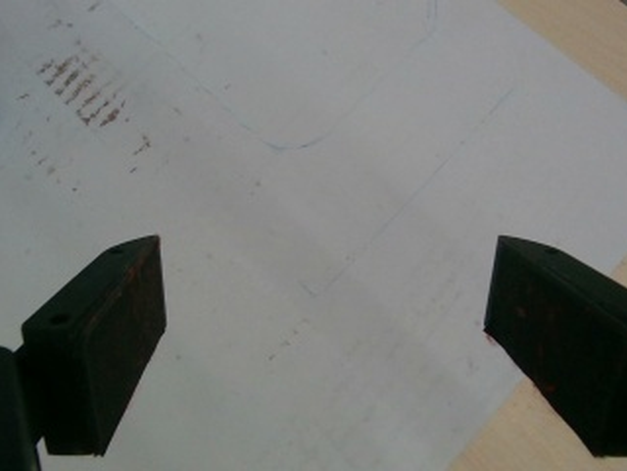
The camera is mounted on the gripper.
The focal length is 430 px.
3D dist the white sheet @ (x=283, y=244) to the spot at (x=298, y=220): 2.0 cm
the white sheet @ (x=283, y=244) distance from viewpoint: 28.9 cm
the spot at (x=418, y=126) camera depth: 31.3 cm
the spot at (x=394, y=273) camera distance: 28.9 cm
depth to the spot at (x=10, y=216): 28.2 cm
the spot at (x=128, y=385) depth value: 7.7 cm
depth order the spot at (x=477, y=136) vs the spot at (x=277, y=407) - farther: the spot at (x=477, y=136)
